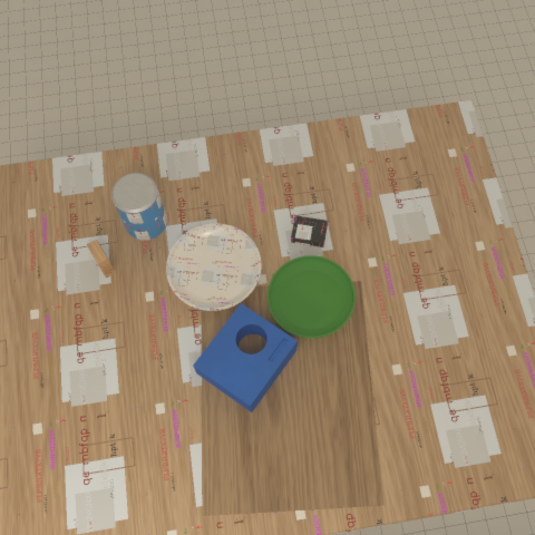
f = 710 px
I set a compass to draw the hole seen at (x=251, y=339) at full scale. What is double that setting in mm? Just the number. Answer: 49
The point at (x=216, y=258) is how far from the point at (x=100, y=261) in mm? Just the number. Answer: 191
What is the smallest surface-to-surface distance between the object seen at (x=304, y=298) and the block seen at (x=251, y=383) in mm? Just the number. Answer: 13
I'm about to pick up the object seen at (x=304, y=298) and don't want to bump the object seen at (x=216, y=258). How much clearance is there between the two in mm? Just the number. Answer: 19
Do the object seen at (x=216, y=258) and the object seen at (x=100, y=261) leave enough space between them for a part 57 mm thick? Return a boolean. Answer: true
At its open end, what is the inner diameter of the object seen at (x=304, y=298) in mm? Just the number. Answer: 139
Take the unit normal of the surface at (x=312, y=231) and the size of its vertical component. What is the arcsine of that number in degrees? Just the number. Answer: 90
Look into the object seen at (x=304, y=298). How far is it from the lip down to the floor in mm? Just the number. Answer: 14
